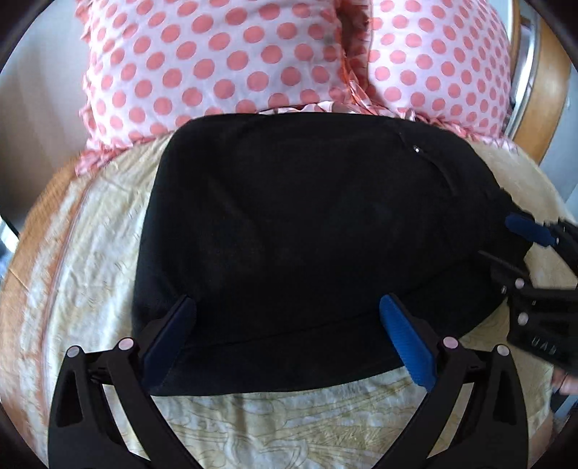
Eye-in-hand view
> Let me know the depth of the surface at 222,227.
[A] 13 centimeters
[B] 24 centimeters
A
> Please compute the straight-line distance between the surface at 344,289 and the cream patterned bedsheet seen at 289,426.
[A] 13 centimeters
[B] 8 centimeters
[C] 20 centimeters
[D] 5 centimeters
B
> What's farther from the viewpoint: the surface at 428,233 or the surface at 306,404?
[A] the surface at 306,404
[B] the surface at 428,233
B
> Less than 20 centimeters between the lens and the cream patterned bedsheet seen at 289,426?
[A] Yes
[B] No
A
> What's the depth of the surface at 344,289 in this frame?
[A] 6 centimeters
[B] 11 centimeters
B
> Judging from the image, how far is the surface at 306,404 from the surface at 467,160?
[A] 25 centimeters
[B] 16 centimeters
A
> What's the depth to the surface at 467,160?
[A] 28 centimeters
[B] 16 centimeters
B
